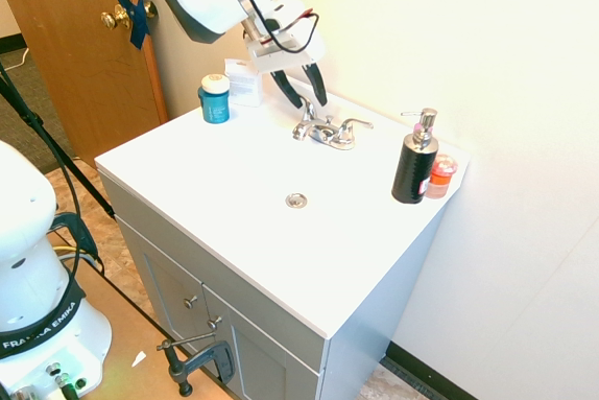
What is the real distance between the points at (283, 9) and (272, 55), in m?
0.11
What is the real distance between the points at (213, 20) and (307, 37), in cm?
17.0
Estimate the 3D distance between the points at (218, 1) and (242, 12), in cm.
4.3
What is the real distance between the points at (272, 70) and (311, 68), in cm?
10.7
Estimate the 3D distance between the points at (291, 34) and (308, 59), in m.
0.05
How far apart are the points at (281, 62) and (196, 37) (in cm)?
19.3
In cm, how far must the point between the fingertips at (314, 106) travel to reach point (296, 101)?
4.6
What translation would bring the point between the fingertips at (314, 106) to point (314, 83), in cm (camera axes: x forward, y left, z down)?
-7.3, 0.2, -2.6
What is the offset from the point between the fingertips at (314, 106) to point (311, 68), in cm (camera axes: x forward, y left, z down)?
-9.1, 0.9, -4.8
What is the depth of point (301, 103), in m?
0.92
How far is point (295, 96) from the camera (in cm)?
91.2
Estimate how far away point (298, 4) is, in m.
0.75
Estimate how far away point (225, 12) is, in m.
0.68
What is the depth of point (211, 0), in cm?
66.2
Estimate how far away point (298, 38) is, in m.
0.74
